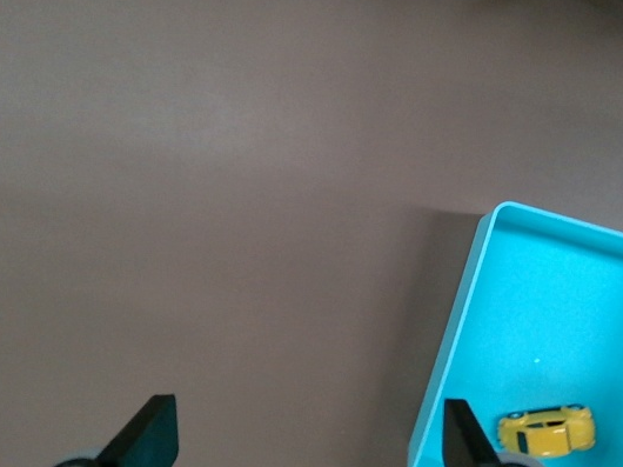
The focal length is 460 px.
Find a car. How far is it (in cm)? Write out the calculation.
Pixel: (550, 432)
Edge pixels: (498, 439), (594, 427)
Size in the image = √((594 − 498)² + (439 − 427)²) = 97 px
Actual size ≈ 10.5 cm
Distance from the camera = focal length × actual size ÷ size in the image = 460 × 10.5 ÷ 97 = 49.8 cm
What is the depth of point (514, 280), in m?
0.531
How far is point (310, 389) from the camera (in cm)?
55.6
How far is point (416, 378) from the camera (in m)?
0.545
